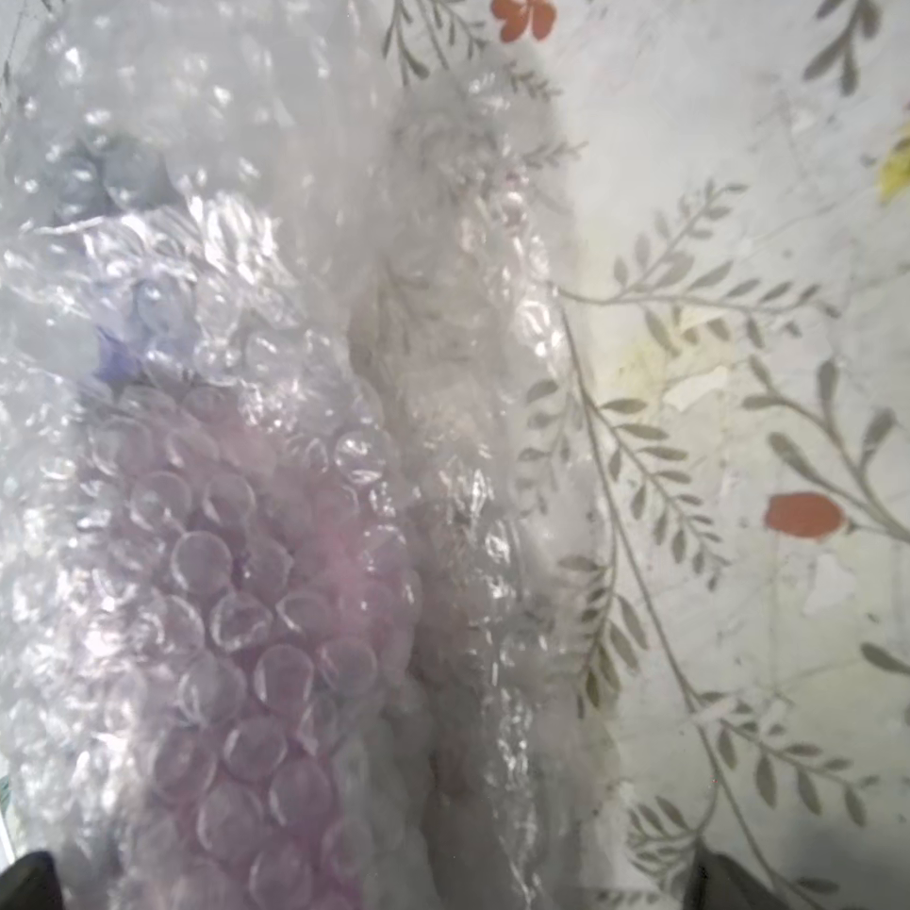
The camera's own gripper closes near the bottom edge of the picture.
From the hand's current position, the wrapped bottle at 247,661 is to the left.
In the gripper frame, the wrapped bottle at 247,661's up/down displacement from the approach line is 1.2 inches up.
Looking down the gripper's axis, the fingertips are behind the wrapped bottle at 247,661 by 0.6 inches.
